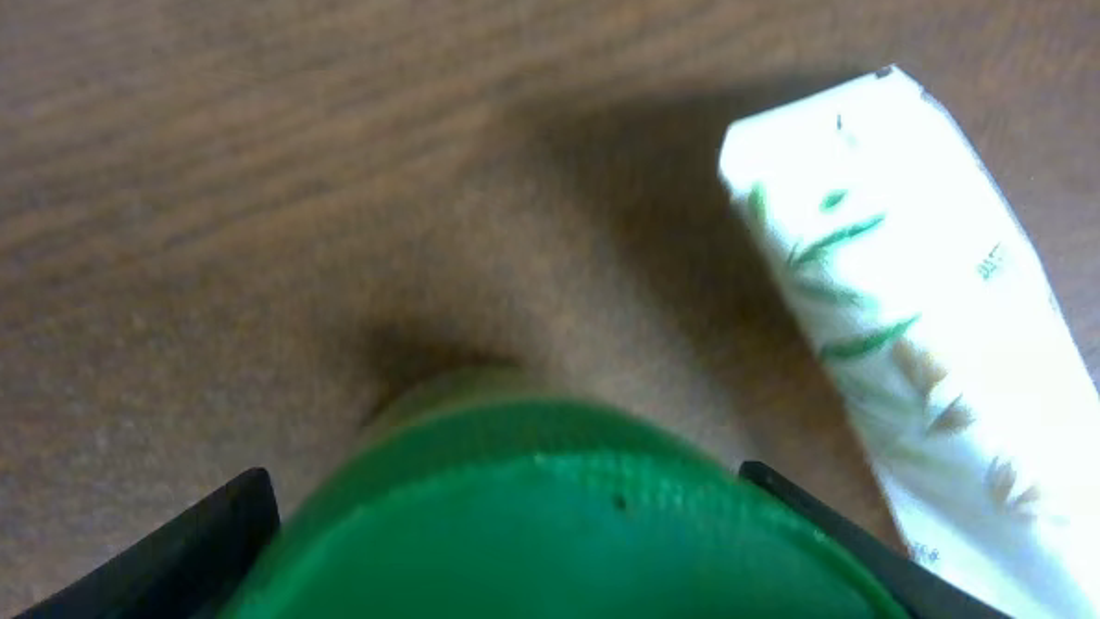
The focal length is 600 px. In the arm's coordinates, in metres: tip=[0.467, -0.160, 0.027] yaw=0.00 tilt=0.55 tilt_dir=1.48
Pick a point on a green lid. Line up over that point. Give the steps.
Green lid: pixel (526, 508)
Where the gripper would land: (502, 499)
Error right in the picture ≈ 0.000 m
Error up in the picture ≈ 0.011 m
Picture right, in the arm's axes = (cos(yaw), sin(yaw)) = (cos(0.00), sin(0.00)) = (1.000, 0.000)
Picture up, in the arm's axes = (-sin(yaw), cos(yaw)) = (0.000, 1.000)
Move = error right × picture right + error up × picture up = 0.000 × (1.000, 0.000) + 0.011 × (0.000, 1.000) = (0.000, 0.011) m
Goal = tip + move = (0.467, -0.160) + (0.000, 0.011) = (0.467, -0.149) m
Distance to move = √(0.000² + 0.011²) = 0.011 m
Lined up already (within 0.02 m)? 0.011 < 0.02, so yes
